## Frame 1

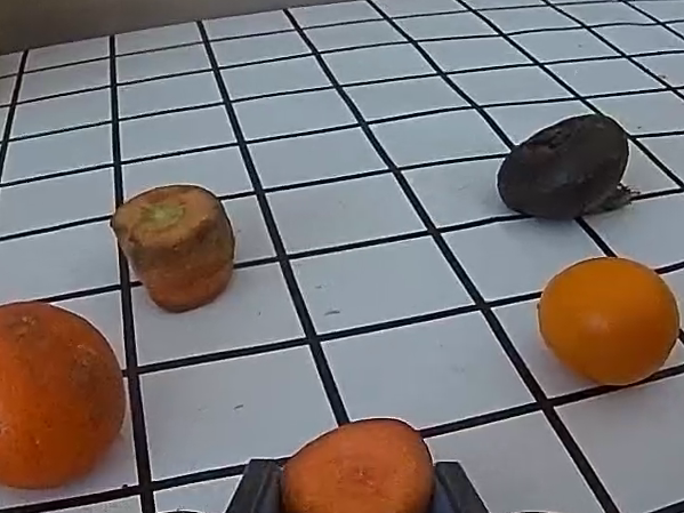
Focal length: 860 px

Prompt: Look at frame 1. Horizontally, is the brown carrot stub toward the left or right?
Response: Left

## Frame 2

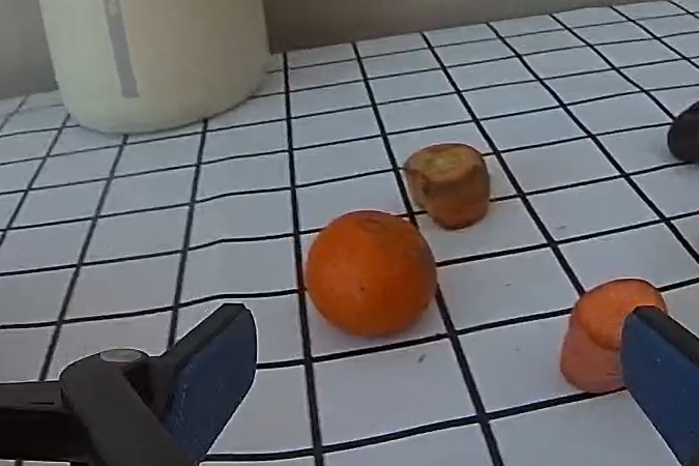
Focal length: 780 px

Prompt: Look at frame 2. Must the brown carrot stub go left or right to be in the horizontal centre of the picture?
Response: Left

